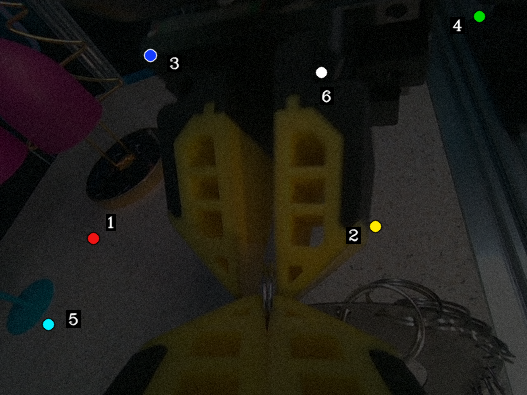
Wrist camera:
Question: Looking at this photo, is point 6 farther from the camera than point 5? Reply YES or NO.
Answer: NO

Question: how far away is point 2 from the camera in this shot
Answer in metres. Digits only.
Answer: 0.303

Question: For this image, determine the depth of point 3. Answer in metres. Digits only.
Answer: 0.106

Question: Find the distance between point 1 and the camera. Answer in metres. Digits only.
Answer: 0.461

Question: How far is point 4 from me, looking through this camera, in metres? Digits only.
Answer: 0.407

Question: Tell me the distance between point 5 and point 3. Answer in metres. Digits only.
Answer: 0.424

